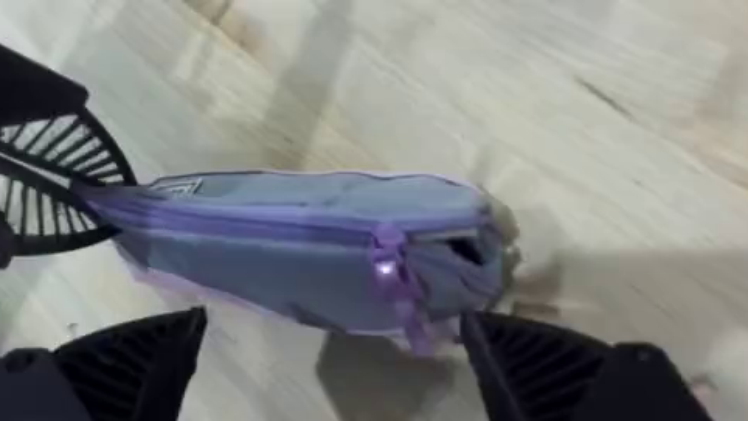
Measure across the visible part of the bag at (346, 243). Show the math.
Real size ≈ 18.6 cm
Endpoints: (111, 186), (505, 283)
Size in pixels = √((505 - 111)² + (283 - 186)²) = 406 px
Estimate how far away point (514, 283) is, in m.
0.288
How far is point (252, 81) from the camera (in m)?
0.345
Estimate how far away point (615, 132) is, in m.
0.271
